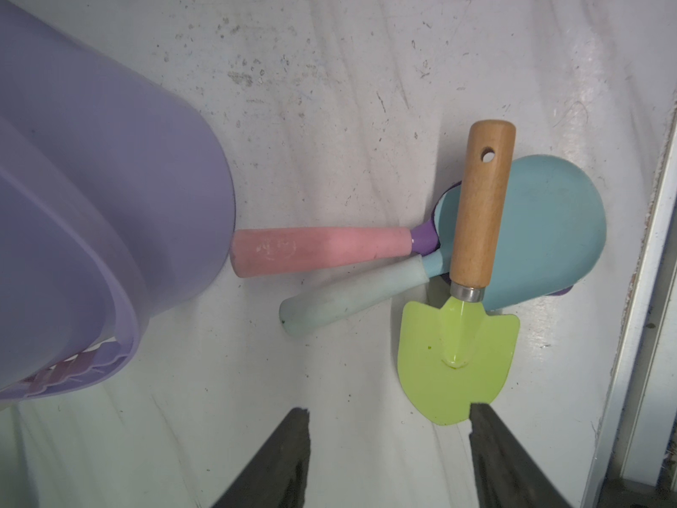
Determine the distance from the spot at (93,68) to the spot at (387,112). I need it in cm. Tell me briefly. 14.3 cm
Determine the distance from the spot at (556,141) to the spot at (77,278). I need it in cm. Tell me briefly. 24.1 cm
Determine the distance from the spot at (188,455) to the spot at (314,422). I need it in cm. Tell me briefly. 13.0 cm
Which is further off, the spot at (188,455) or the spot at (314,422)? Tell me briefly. The spot at (188,455) sits farther back.
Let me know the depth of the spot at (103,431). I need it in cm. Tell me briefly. 30.2 cm or so.
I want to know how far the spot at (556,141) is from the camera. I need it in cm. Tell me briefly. About 15.3 cm.
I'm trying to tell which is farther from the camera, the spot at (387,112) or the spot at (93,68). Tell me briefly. It's the spot at (387,112).
